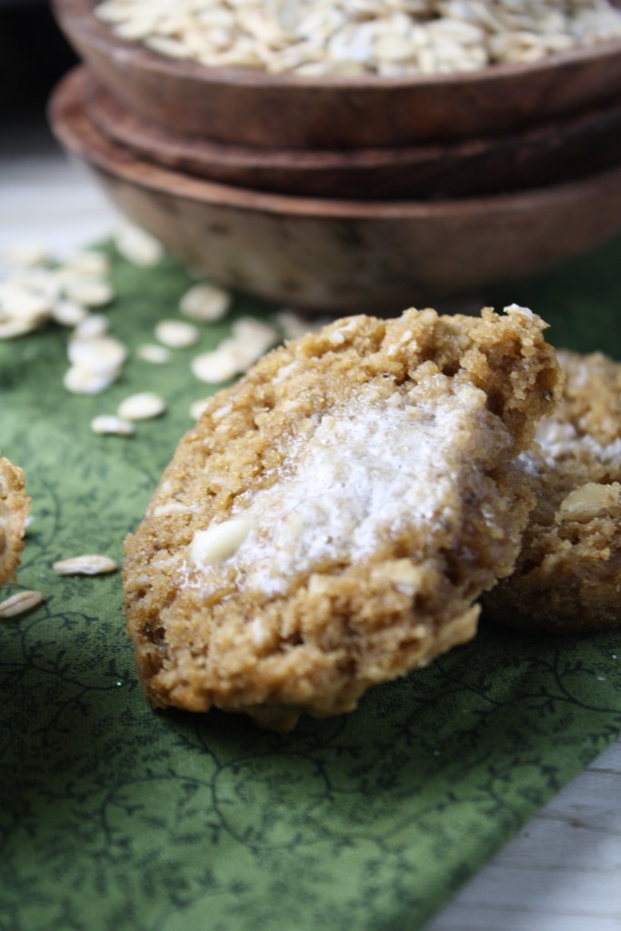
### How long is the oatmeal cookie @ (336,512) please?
Around 6.5 centimetres.

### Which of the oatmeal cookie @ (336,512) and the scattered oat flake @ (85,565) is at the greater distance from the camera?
The scattered oat flake.

